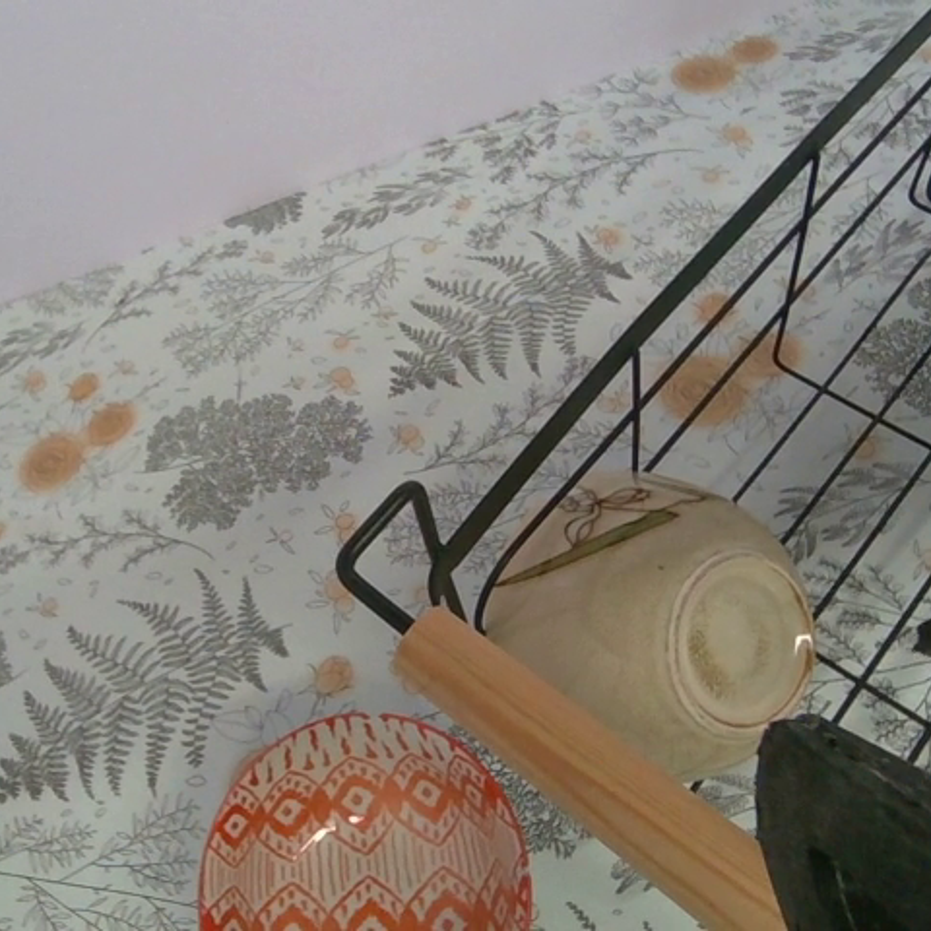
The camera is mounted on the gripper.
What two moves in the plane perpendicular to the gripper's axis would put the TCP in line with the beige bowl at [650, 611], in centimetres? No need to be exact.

right: 9 cm, down: 9 cm

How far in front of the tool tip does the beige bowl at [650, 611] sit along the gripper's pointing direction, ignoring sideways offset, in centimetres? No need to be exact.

~15 cm

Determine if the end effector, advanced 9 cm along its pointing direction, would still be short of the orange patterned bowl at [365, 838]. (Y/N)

Y

